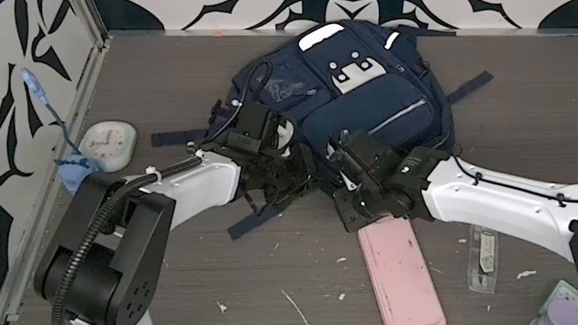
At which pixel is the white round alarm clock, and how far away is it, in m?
(112, 144), 1.011 m
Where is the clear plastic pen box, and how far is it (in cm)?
(483, 244), 90.6 cm
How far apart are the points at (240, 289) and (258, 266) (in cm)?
4.6
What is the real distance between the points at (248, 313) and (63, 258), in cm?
43.6
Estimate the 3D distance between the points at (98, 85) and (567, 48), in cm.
107.7
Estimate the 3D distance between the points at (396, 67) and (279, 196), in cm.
39.7
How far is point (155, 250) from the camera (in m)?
0.504
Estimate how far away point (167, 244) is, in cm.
51.8
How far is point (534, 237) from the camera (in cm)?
54.2
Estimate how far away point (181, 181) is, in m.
0.578
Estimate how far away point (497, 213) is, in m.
0.562
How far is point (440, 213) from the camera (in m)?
0.618
